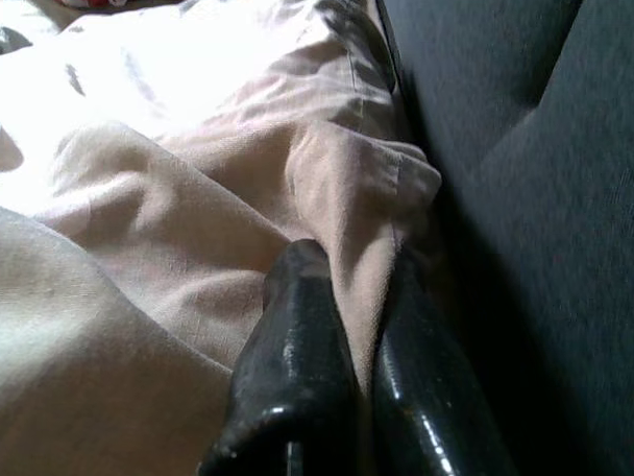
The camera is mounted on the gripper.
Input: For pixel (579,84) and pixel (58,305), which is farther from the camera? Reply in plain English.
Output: Pixel (579,84) is farther.
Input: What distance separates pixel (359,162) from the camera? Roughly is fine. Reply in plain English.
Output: 4 in, roughly.
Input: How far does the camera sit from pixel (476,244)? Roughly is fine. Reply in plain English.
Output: About 10 in.
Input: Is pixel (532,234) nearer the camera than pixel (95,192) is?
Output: No.
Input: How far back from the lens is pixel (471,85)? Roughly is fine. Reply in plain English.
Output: Approximately 9 in.
